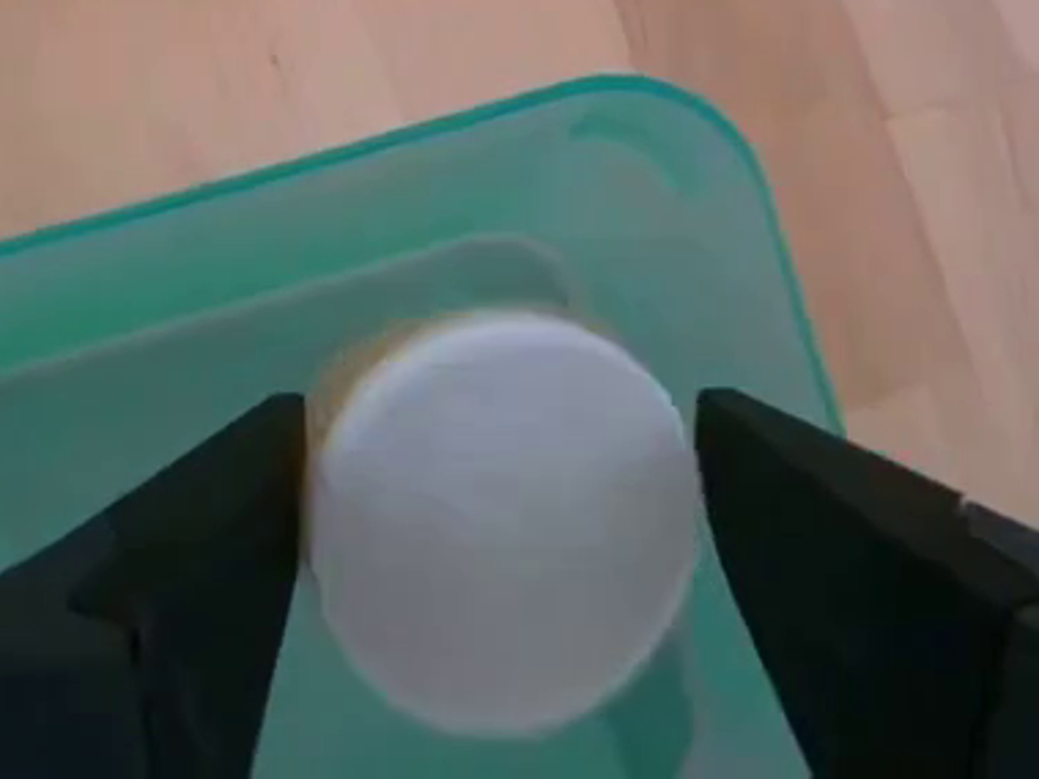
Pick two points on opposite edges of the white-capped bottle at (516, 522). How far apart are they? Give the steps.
Physical span ~ 4.3 cm
Edges: (302, 522), (700, 522)
Span in pixels = 700 - 302 = 398 px
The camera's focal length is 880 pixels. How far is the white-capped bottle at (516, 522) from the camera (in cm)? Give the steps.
Depth = focal length * physical span / span in pixels = 880 * 4.3 / 398 = 9.5 cm
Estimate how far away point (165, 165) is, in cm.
16.6
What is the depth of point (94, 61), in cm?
16.7
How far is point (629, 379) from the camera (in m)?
0.094
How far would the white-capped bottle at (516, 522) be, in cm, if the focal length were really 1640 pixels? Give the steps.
Depth = focal length * physical span / span in pixels = 1640 * 4.3 / 398 = 17.7 cm
